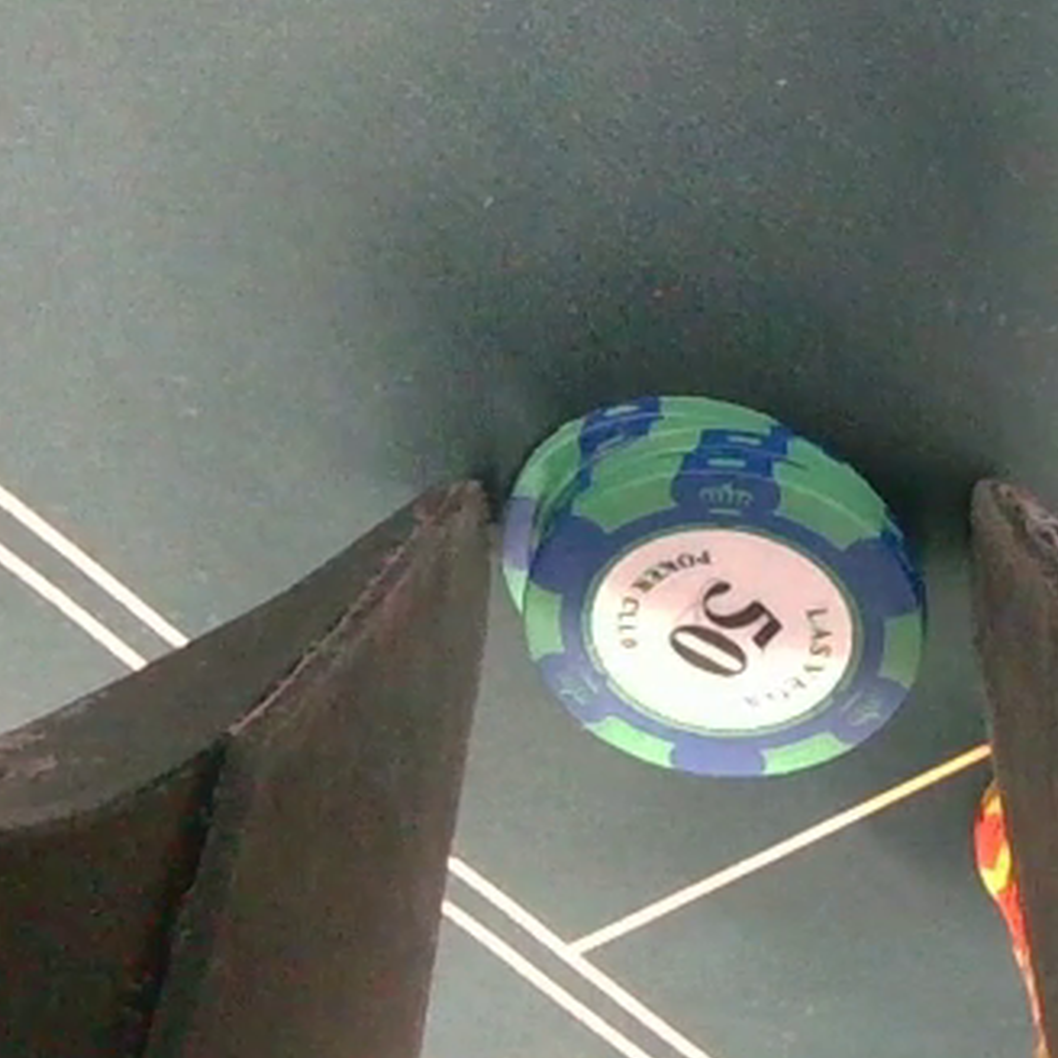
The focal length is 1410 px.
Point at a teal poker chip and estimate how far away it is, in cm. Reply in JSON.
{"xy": [704, 553], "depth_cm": 13.6}
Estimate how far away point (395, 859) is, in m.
0.11
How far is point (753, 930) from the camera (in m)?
0.19
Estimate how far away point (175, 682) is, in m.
0.09
